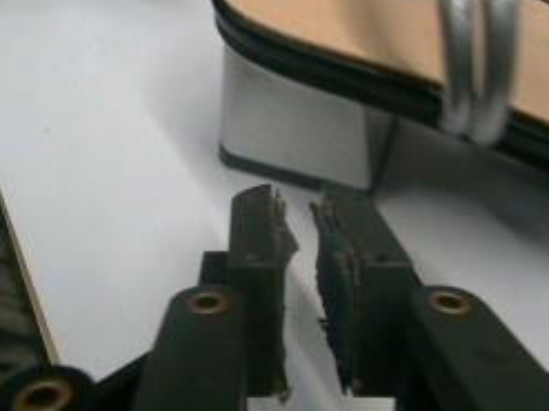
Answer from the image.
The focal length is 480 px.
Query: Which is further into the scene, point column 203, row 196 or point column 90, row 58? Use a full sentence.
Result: Seen from the camera, of point column 203, row 196 and point column 90, row 58 the further one is point column 90, row 58.
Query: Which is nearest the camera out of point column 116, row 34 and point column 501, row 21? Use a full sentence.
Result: Looking at point column 116, row 34 and point column 501, row 21, what sits nearer the lens is point column 501, row 21.
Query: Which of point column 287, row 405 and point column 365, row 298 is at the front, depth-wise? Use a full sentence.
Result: Comparing point column 287, row 405 and point column 365, row 298, the smaller distance from the camera belongs to point column 365, row 298.
